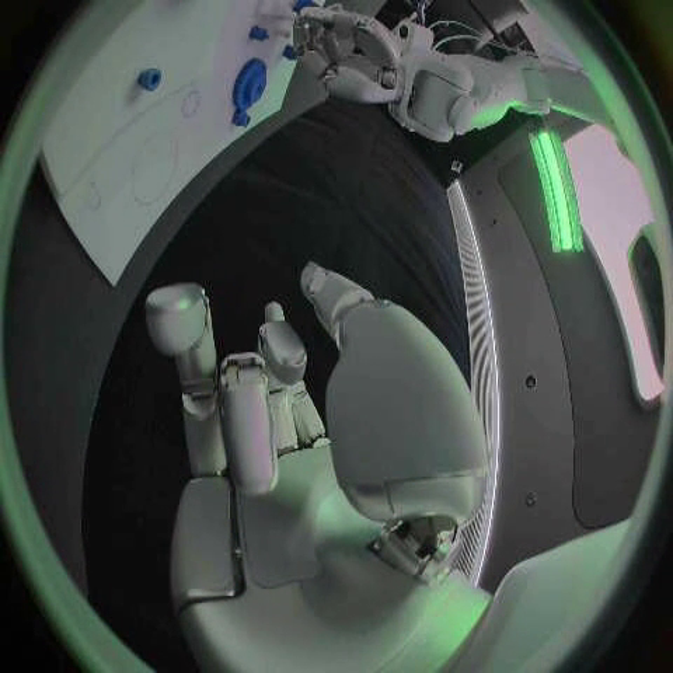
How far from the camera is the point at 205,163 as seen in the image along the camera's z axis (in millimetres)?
185

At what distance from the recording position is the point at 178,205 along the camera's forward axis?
0.186m

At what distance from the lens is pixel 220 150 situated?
0.199 meters

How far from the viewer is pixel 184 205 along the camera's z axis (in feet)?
0.655

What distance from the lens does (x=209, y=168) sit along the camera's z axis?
0.682 ft
